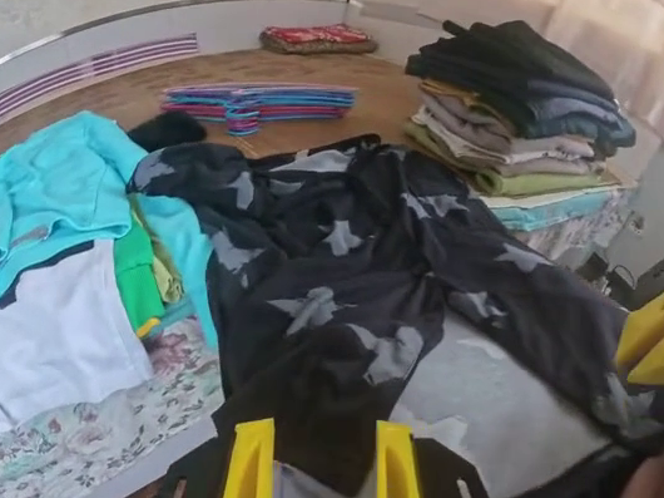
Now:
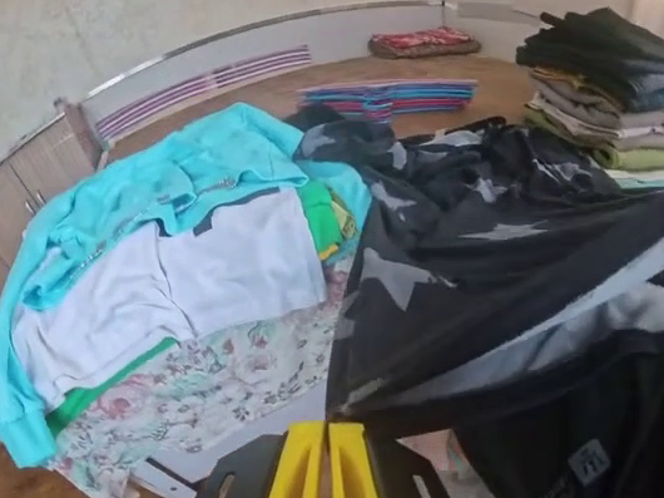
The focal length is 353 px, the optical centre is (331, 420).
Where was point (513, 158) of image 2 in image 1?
[380, 191]
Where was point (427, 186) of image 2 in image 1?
[276, 228]
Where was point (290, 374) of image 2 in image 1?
[130, 439]
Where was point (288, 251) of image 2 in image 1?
[100, 329]
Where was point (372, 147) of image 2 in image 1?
[215, 179]
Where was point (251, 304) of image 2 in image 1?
[67, 387]
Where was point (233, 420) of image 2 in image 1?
[78, 488]
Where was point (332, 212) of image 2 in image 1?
[152, 275]
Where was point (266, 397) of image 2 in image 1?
[108, 462]
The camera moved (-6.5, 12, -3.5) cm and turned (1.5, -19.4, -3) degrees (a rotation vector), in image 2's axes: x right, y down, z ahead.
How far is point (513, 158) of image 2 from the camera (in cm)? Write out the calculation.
In image 1: (380, 191)
Lens distortion: too large to triangulate
Estimated depth: about 46.5 cm
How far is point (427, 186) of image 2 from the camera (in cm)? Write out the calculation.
In image 1: (276, 228)
Lens distortion: too large to triangulate
Estimated depth: about 45.3 cm
